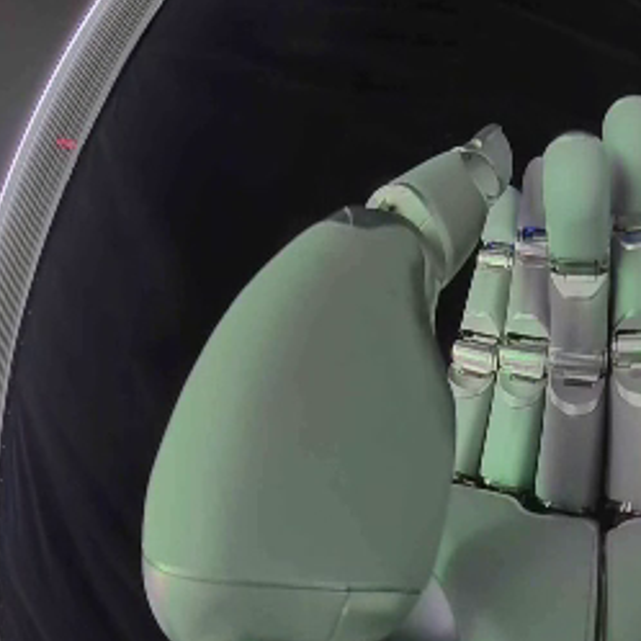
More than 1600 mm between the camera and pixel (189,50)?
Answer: No
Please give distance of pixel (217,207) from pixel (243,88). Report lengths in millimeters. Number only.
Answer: 257
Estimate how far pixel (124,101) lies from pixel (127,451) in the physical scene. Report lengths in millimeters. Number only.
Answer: 838
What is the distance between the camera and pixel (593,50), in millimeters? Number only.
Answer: 515
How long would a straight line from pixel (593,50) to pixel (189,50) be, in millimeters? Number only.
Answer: 1092
